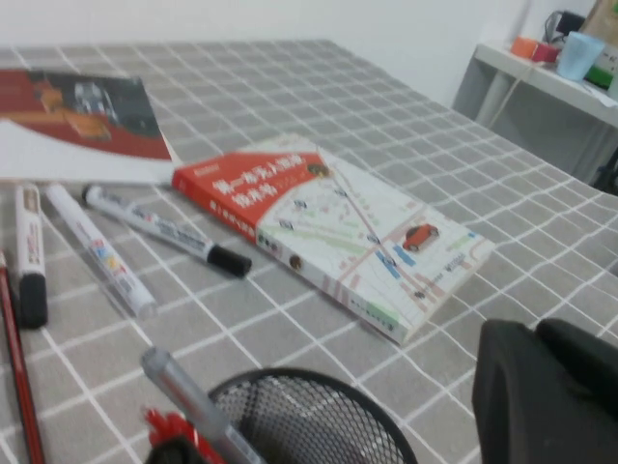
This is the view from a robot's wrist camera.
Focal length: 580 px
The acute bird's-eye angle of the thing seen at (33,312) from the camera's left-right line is 67 degrees.
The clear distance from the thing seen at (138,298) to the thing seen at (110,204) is 1.4 cm.
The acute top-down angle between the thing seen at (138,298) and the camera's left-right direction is 49 degrees.
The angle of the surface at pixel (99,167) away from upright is 89 degrees.
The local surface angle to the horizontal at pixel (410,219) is 1 degree.
